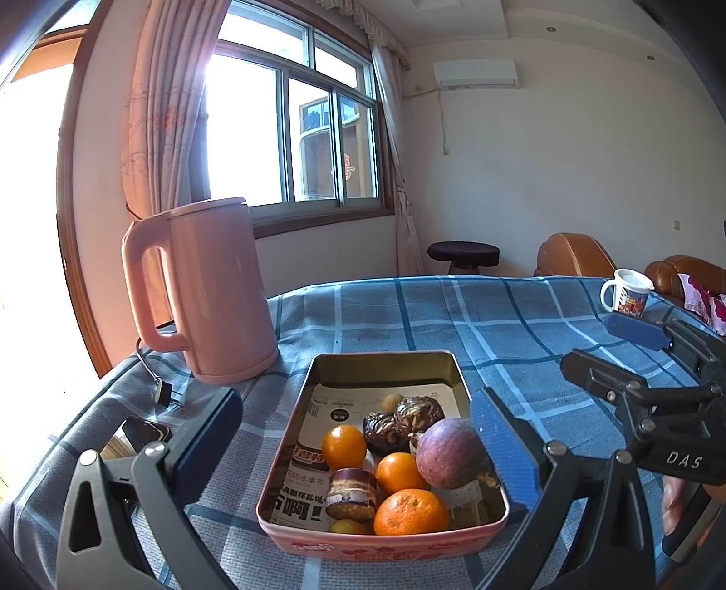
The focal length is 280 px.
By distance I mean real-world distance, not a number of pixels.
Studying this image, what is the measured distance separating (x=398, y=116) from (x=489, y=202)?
1107 millimetres

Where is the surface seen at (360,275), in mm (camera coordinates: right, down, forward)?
(38, -256, 2035)

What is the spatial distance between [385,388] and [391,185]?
233.3cm

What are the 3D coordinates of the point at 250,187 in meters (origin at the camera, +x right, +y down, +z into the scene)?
(-0.519, -0.612, 1.212)

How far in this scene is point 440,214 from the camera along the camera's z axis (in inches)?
95.94

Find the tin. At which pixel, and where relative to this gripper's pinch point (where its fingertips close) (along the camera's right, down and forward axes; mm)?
(458, 381), offset (103, 36, 124)

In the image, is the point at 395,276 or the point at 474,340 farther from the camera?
the point at 395,276

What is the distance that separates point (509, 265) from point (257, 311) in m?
2.499

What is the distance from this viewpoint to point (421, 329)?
407mm

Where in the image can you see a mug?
(629,293)

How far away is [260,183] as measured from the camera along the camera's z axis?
126.1 cm

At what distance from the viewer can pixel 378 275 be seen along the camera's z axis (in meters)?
2.287

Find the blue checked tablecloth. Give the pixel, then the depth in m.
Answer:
(499, 318), 0.414 m

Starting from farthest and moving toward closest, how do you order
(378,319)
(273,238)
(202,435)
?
(273,238) > (378,319) > (202,435)

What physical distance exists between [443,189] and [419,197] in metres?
0.249

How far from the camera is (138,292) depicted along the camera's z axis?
0.783 feet

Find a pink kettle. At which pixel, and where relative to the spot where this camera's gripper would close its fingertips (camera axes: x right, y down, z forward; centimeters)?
[213,291], offset (-16.6, -5.8, 16.7)

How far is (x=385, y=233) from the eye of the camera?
2297 mm

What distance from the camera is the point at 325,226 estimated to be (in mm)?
1616

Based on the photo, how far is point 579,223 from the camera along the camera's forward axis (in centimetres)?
175.7

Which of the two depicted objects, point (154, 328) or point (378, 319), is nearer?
point (154, 328)

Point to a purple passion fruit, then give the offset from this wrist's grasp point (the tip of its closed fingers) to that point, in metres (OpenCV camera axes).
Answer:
(449, 452), offset (0.056, 0.048, 0.010)
